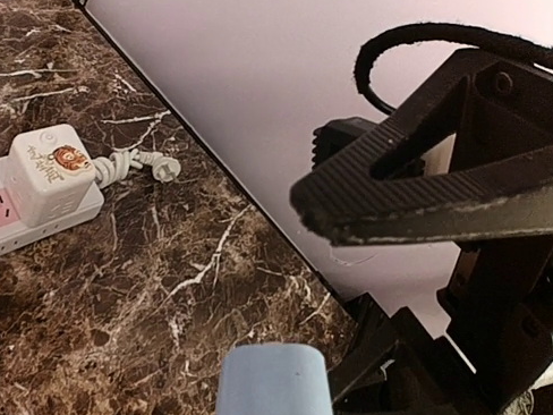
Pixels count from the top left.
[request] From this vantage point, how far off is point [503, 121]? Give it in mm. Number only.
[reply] 88
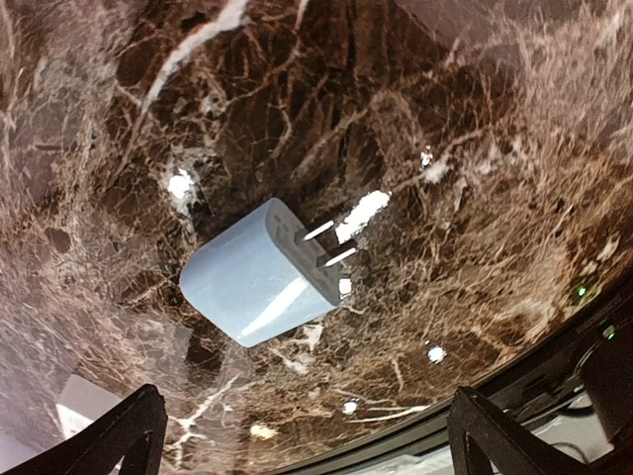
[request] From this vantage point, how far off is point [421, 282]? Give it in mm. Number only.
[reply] 138
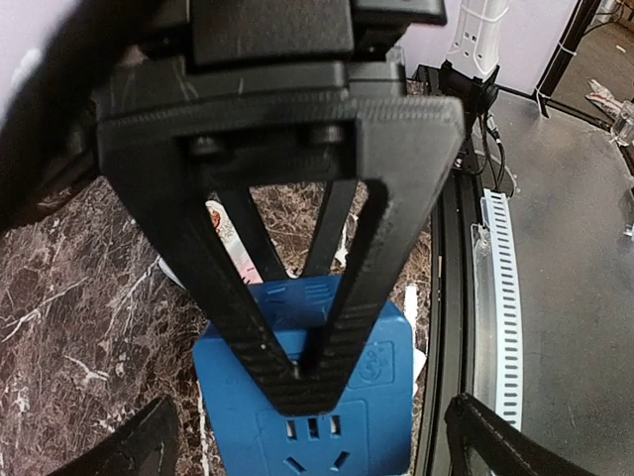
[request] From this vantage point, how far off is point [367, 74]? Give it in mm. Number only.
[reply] 78
